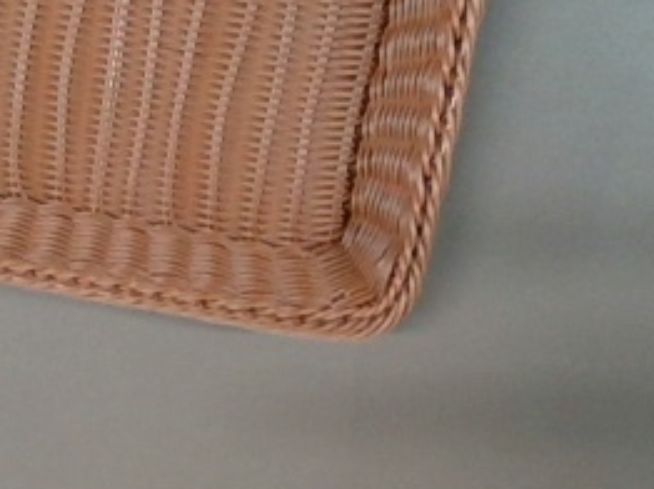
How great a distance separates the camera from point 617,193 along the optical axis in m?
0.551

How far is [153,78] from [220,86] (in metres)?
0.036

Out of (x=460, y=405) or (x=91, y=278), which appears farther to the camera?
(x=460, y=405)

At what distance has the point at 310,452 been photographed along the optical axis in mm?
552

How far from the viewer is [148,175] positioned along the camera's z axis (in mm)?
527

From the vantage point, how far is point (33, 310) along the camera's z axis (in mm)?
530

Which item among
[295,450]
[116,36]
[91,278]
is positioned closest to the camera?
[91,278]

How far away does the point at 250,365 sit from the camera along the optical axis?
1.783ft

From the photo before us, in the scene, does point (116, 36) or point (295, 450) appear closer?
point (116, 36)

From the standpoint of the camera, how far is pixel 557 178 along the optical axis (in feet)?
1.796

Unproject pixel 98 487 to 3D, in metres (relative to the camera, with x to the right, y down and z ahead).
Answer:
(-0.133, 0.142, 0.544)

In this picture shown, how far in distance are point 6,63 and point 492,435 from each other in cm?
33.9

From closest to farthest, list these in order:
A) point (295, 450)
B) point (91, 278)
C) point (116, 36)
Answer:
point (91, 278) → point (116, 36) → point (295, 450)

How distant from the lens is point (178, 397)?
0.542 m

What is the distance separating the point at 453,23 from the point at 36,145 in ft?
0.734

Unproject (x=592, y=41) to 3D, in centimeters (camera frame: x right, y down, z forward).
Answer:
(13.5, -10.3, 54.1)

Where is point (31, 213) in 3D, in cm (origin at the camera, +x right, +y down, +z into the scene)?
(-16.0, -1.7, 51.6)

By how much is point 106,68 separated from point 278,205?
0.383 feet

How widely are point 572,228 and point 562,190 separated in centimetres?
2.1

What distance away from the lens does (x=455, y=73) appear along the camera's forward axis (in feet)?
1.551

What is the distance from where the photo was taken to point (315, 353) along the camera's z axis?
1.791 ft

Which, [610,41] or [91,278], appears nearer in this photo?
[91,278]

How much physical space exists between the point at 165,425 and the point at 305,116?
189 mm
